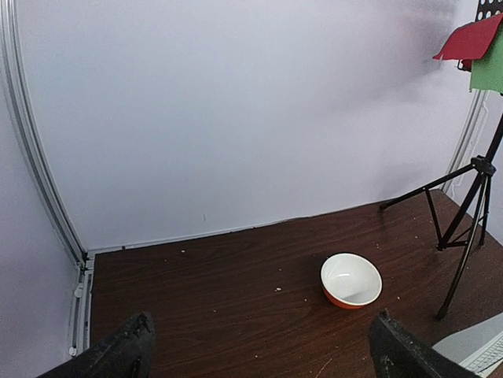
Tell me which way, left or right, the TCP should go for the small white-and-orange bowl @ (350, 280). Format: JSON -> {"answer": "right"}
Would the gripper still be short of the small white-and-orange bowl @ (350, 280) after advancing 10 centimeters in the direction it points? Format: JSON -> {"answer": true}
